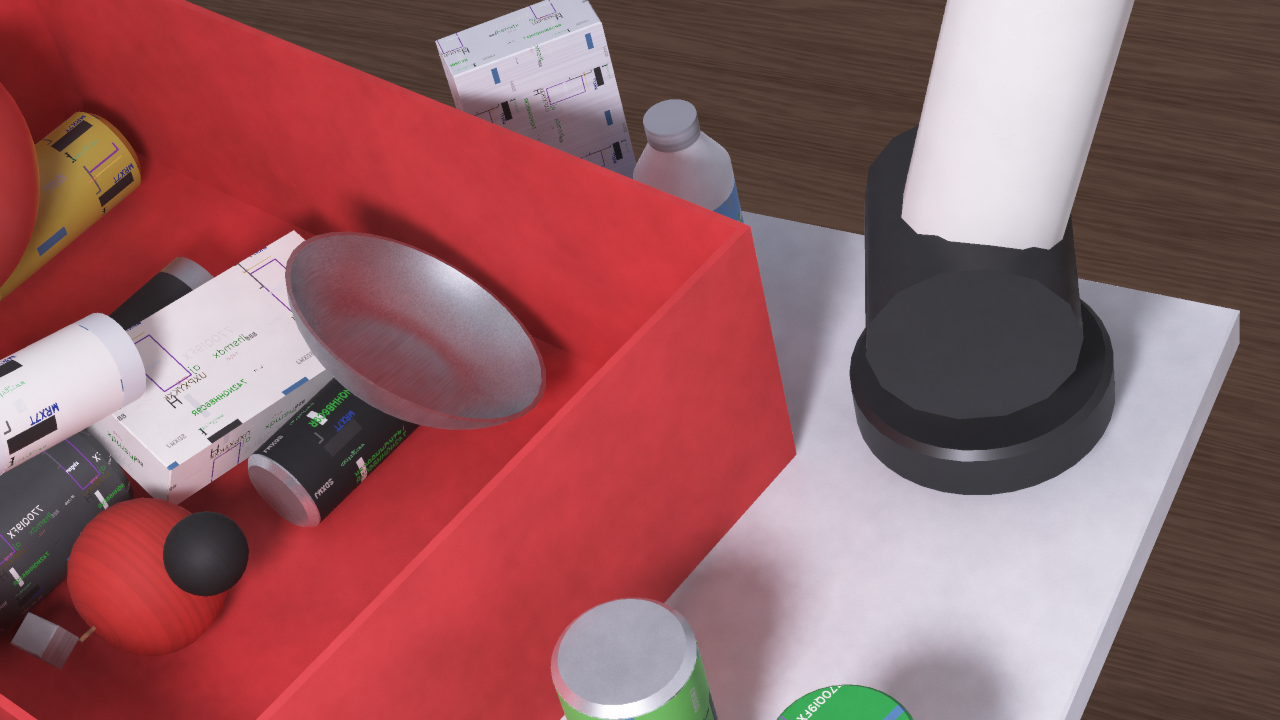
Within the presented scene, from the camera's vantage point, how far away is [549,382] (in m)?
1.28

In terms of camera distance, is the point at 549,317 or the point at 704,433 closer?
the point at 704,433

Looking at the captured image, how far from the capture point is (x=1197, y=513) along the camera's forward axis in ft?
7.35

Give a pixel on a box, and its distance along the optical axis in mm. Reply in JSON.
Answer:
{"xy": [214, 378], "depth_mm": 1229}

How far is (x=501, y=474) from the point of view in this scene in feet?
3.29

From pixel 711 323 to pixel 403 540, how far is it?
0.771ft

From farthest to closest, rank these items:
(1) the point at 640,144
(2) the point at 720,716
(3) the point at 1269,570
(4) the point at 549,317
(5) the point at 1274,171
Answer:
(1) the point at 640,144 → (5) the point at 1274,171 → (3) the point at 1269,570 → (4) the point at 549,317 → (2) the point at 720,716

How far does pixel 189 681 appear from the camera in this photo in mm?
1172

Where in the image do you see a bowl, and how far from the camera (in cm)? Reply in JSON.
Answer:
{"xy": [412, 332], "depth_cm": 124.4}

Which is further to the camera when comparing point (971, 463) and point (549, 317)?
point (549, 317)

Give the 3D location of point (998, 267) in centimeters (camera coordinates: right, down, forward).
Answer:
(17.1, -4.4, 106.0)

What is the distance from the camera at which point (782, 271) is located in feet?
4.29

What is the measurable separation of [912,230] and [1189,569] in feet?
3.95

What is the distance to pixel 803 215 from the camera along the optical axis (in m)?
2.66

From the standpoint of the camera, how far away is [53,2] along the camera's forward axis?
142.8cm

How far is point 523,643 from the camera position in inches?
41.83

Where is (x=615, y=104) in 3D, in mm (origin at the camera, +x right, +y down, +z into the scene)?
(-14, -147, 1273)

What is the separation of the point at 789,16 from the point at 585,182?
1832mm

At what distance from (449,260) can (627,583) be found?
279 millimetres
